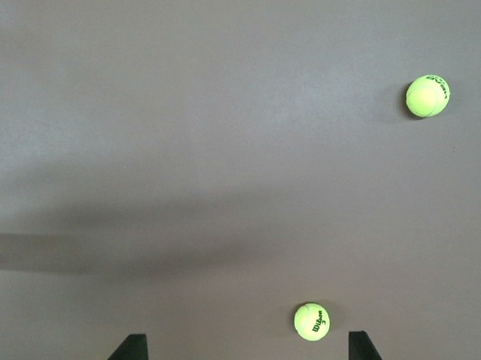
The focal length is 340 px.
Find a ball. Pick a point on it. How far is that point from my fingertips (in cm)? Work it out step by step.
Where the fingertips would meet: at (248, 337), depth ≈ 16.4 cm
Ball: at (429, 92), depth ≈ 54.4 cm
Ahead = object depth − fingertip depth = 54.4 − 16.4 = 38.0 cm
Right of the fingertips ≈ 26.4 cm
Down from the fingertips ≈ -25.4 cm
Distance = √(ahead² + right² + down²) = √(38.0² + 26.4² + (-25.4)²) = 52.8 cm
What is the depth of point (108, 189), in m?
0.64
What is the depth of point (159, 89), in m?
0.60
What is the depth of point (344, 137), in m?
0.61
